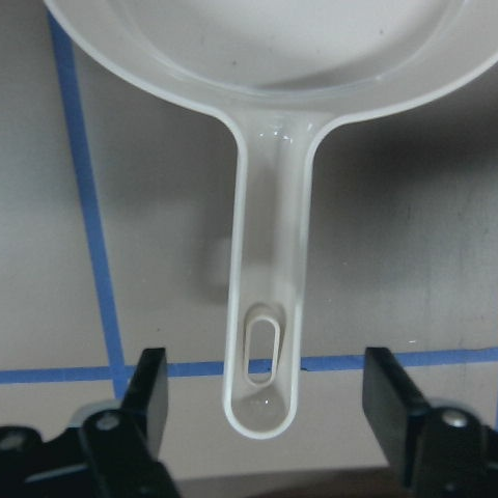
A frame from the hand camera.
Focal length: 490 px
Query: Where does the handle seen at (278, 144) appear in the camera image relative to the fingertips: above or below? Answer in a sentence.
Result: The handle seen at (278, 144) appears above the fingertips in the camera image.
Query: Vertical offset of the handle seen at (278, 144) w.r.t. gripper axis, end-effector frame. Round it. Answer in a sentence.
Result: The up/down offset of the handle seen at (278, 144) from the tool axis, in the end effector's frame, is 7 centimetres up.
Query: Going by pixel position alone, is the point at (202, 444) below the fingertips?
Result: Yes.
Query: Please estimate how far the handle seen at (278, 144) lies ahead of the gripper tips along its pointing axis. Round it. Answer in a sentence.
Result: Depth-wise, along the approach, the handle seen at (278, 144) lies in front of the fingers by 6 centimetres.
